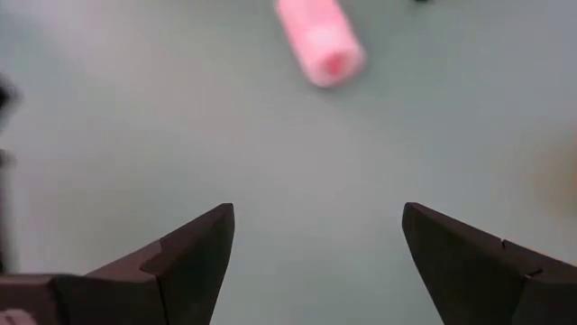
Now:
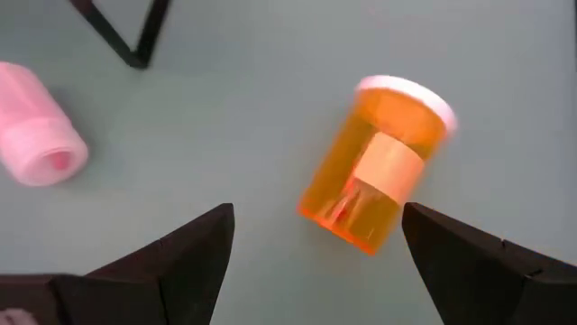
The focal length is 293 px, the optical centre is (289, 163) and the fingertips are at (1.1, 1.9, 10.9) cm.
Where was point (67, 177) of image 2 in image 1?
[342, 82]
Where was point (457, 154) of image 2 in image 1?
out of view
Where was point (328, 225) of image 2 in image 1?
out of view
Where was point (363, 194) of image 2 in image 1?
out of view
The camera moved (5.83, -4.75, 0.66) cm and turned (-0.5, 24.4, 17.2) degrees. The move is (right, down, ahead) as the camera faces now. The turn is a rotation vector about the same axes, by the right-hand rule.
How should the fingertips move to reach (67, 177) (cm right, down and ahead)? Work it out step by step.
In image 1: (342, 82)
Lens distortion: small
Corrected for the turn = (342, 82) rotated by (0.5, -24.4, -17.2) degrees = (189, 83)
Parallax in x = 189 - 67 = 122 px
Pixels from centre = 189 - 289 = -100 px
Depth = (focal length * move right - pixels from centre * move ahead) / parallax = (293 * 5.83 - (-100) * 0.66) / 122 = (1708.19 - (-66)) / 122 = 1774.19 / 122 = 14.5 cm
Right of the camera = (x - centre x) * depth / focal length = (67 - 289) * 14.5 / 293 = -11.0 cm
Down from the camera = (y - centre y) * depth / focal length = (177 - 163) * 14.5 / 293 = 0.7 cm
Offset = (right, down, depth) - fingertips = (-11.0, 0.7, 14.5) - (1.1, 1.9, 10.9) = (-12.1, -1.2, 3.6) cm
Between the fingers? no
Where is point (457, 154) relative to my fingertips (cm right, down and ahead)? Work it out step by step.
In image 1: out of view, so can't triangulate
Estimated depth: about 15.4 cm
Right of the camera = (x - centre x) * depth / focal length = (457 - 289) * 15.4 / 293 = 8.8 cm
Down from the camera = (y - centre y) * depth / focal length = (154 - 163) * 15.4 / 293 = -0.5 cm
Offset = (right, down, depth) - fingertips = (8.8, -0.5, 15.4) - (1.1, 1.9, 10.9) = (7.7, -2.4, 4.5) cm
Between the fingers? no
